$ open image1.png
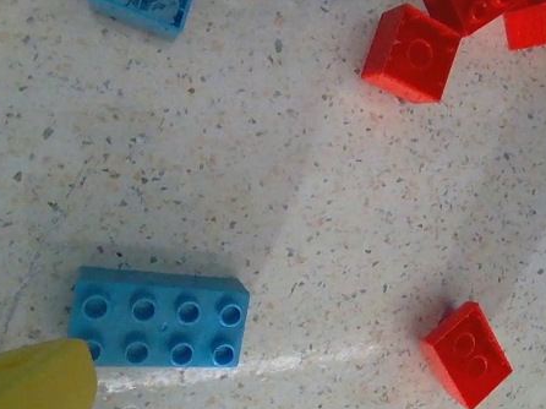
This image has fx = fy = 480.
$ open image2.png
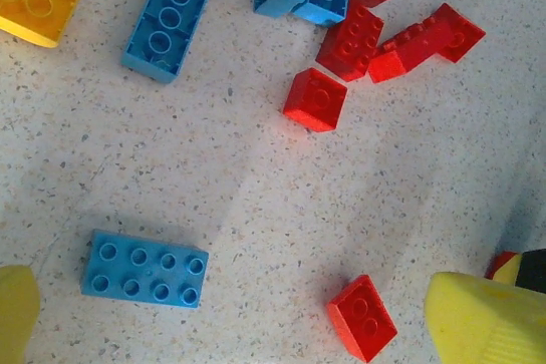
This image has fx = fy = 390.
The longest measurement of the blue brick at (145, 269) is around 6 centimetres.
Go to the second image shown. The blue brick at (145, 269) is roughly 3 centimetres across.
